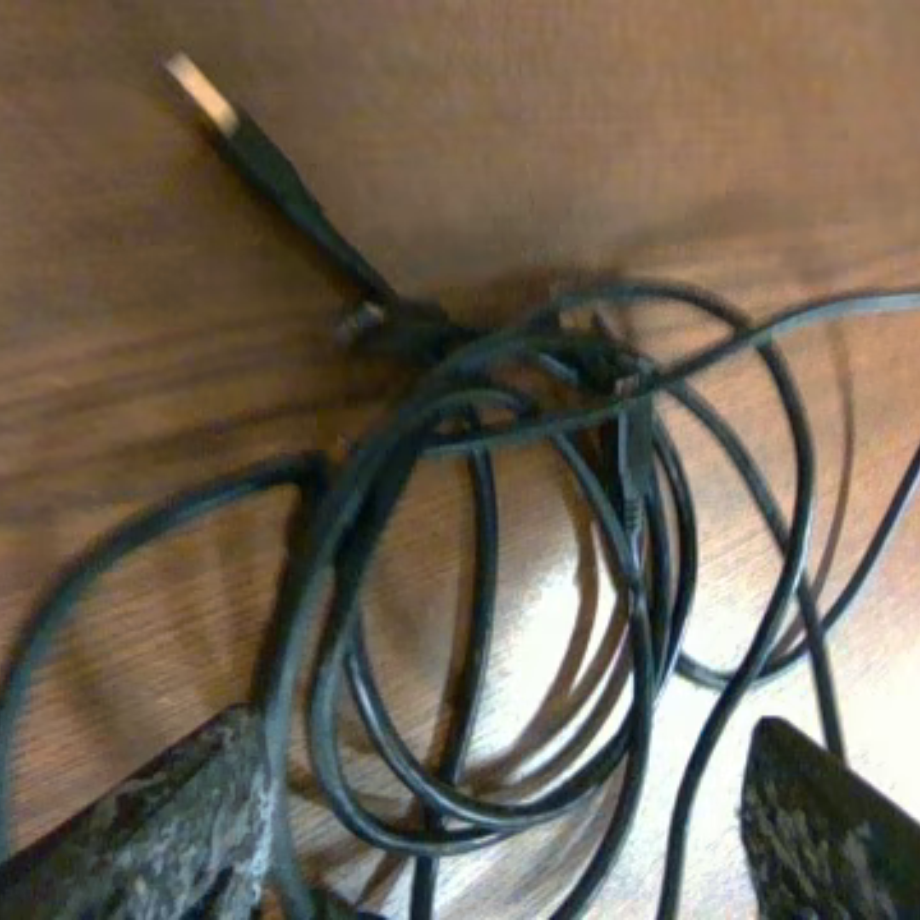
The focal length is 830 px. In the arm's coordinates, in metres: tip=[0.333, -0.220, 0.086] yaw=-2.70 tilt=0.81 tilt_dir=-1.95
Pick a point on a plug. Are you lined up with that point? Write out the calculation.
Plug: at (205, 95)
Going straight down, the gripper lands at: (224, 641)
Gap right in the picture ~ -0.010 m
Gap up in the picture ~ 0.114 m
Picture right, in the arm's axes = (cos(yaw), sin(yaw)) = (cos(-2.70), sin(-2.70)) = (-0.904, -0.427)
Picture up, in the arm's axes = (-sin(yaw), cos(yaw)) = (0.427, -0.904)
Move = gap right * picture right + gap up * picture up = -0.010 * (-0.904, -0.427) + 0.114 * (0.427, -0.904) = (0.058, -0.099) m
Target = tip + move = (0.333, -0.220) + (0.058, -0.099) = (0.391, -0.319) m
Length of the move = sqrt(0.058**2 + (-0.099)**2) = 0.115 m
Lined up (within 0.02 m)? 0.115 >= 0.02, so no
